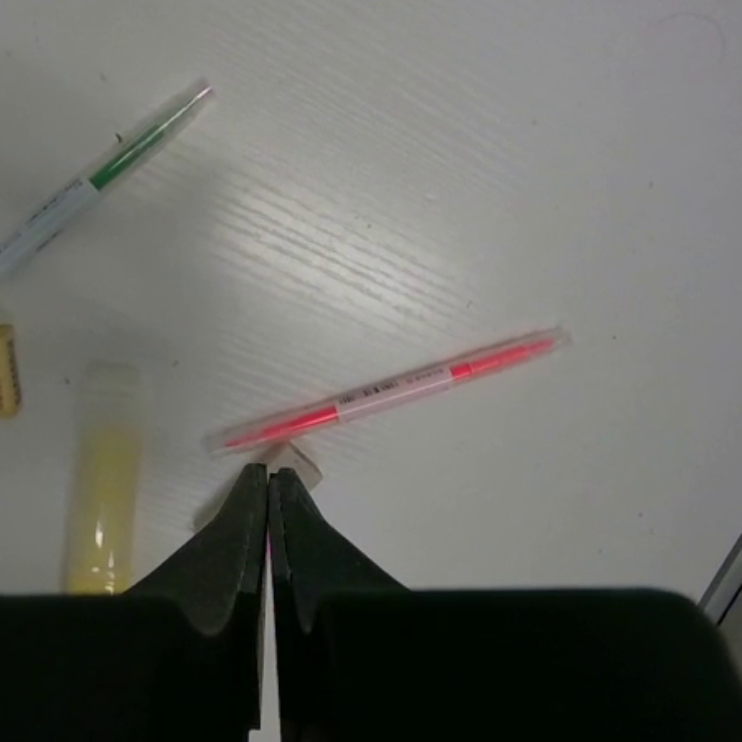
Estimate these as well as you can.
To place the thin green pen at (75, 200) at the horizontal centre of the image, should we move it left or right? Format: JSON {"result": "right"}
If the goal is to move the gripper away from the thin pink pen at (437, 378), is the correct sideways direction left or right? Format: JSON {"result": "left"}
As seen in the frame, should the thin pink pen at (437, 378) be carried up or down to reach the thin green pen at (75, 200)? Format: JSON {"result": "up"}
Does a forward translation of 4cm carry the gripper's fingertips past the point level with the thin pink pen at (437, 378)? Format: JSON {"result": false}
